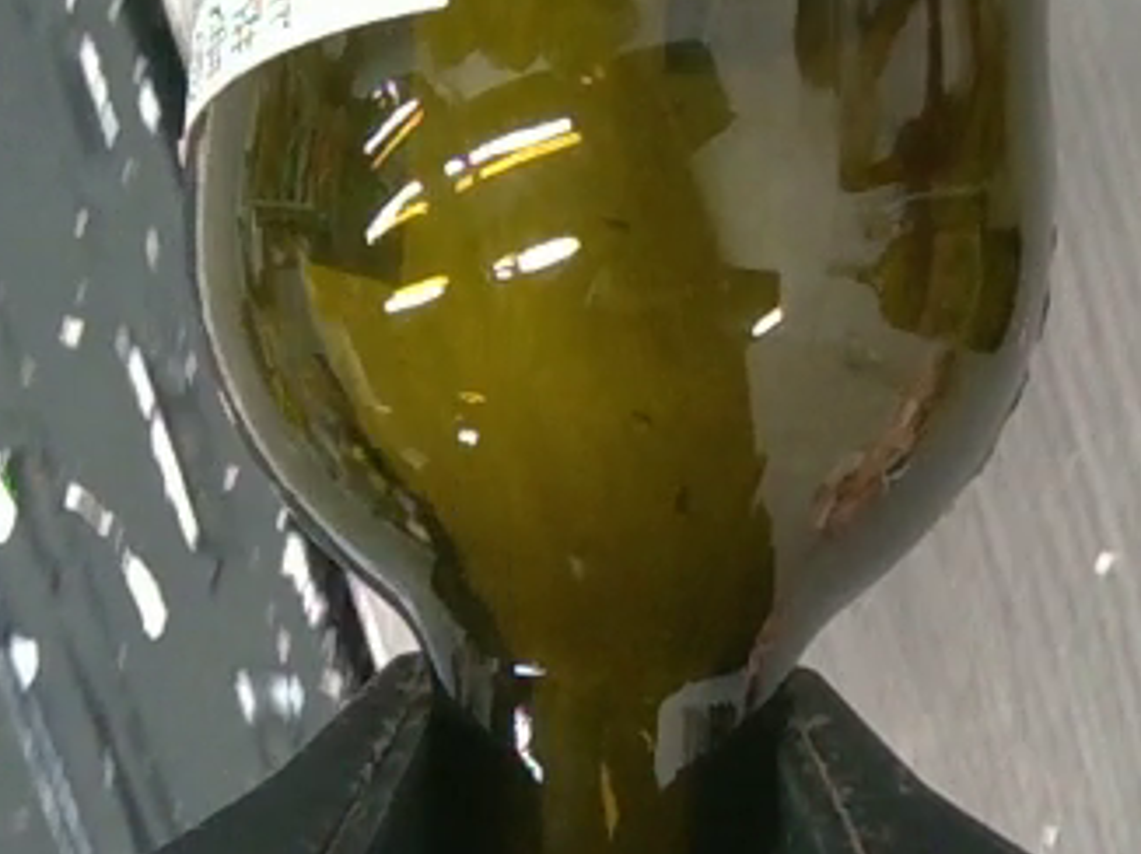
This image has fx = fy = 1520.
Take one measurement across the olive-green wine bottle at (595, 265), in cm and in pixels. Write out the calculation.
Actual size: about 6.6 cm
Endpoints: (201, 265), (1044, 265)
Size in the image = 1044 - 201 = 843 px
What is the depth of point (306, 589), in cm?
27.3
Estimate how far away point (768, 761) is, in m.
0.121
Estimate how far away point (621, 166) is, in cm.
10.1
